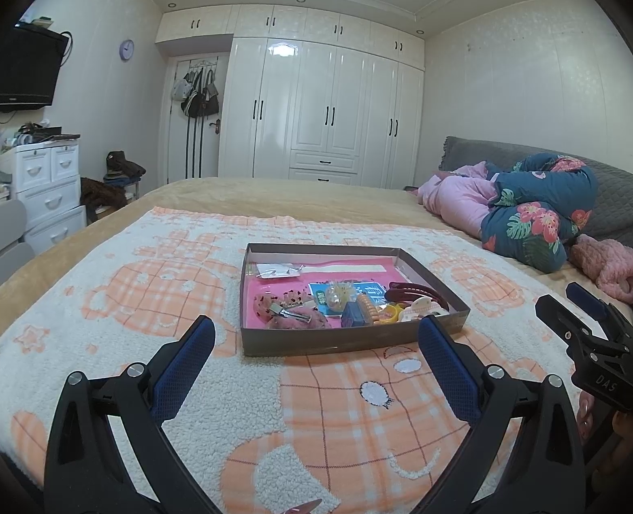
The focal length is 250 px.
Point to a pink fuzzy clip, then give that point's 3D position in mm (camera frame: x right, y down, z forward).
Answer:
(293, 317), at (-24, 62, 252)

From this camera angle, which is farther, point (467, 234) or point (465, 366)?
point (467, 234)

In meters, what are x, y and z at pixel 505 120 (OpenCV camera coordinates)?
(1.591, -1.127, 1.403)

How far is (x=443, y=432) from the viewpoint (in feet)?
0.51

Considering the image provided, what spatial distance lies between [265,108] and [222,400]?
2790mm

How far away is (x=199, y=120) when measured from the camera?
262.5 cm

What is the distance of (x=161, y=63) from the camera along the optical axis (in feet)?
6.45

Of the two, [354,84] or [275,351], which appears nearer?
[275,351]

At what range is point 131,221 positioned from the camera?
1.840 ft

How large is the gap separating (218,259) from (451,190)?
0.97 metres

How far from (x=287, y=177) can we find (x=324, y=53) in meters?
1.57

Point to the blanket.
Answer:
[335,430]

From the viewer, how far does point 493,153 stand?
1451 mm

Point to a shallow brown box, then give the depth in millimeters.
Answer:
(339, 342), 254 millimeters

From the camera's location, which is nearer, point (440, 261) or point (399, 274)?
point (399, 274)

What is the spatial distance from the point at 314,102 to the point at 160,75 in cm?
208.2

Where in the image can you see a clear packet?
(277, 270)

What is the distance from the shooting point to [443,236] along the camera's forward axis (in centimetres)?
76.7

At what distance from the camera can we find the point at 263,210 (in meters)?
0.80

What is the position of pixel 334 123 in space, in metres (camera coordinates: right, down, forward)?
(0.203, -1.496, 2.517)

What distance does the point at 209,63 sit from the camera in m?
2.29
